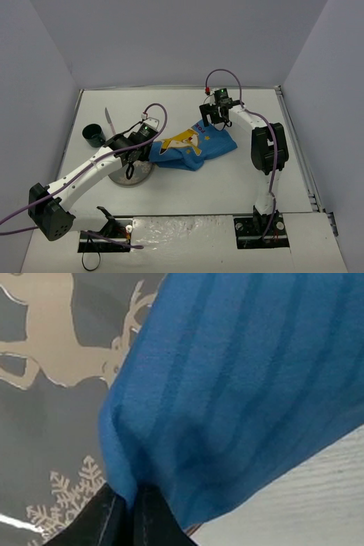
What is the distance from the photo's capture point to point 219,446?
152 millimetres

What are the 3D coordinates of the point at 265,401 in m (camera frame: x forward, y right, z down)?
(0.155, 0.023, -0.002)

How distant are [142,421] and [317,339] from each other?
5.5cm

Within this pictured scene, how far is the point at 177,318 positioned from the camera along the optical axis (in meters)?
0.149

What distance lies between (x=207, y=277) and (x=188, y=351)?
0.023 m

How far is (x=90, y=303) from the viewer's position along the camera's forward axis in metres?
0.285

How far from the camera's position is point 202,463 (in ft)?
0.495

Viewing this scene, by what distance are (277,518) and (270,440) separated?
149 millimetres

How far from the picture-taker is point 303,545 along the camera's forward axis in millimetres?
300

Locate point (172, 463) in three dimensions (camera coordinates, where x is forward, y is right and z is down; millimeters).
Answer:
(142, -3, 14)

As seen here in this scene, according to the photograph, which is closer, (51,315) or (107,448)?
(107,448)

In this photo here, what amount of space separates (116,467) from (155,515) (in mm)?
24

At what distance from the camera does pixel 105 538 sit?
0.325 feet

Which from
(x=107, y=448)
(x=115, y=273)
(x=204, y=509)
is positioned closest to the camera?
(x=107, y=448)

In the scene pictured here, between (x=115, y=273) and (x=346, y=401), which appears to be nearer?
(x=346, y=401)

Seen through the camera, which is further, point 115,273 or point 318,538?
point 318,538

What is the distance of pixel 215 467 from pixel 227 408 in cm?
1.8

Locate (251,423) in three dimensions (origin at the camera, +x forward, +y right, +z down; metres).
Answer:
(0.155, 0.020, 0.004)

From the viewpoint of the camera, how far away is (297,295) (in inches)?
5.98

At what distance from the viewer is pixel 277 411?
15.8 cm

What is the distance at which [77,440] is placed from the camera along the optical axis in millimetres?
303

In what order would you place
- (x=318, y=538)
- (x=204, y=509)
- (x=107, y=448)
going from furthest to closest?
(x=318, y=538) → (x=204, y=509) → (x=107, y=448)
